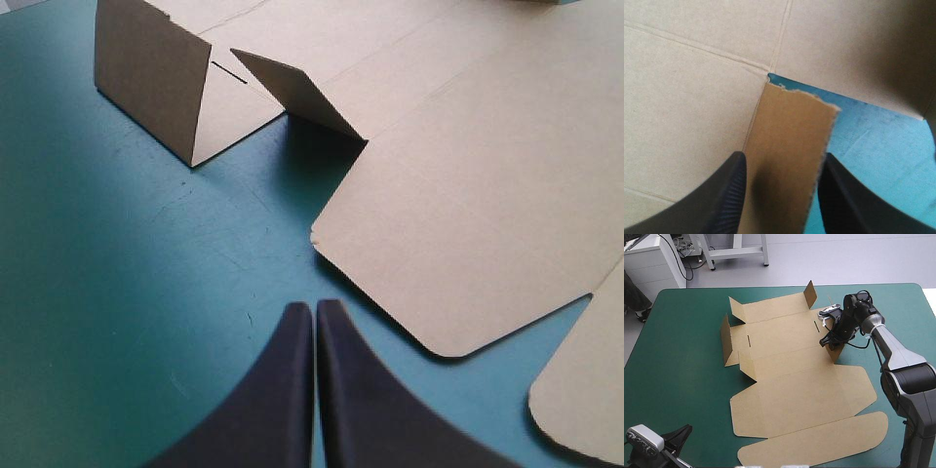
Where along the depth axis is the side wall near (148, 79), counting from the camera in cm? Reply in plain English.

That's 42.0 cm.

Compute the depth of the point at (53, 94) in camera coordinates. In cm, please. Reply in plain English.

Around 48.3 cm.

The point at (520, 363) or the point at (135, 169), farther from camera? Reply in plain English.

the point at (135, 169)

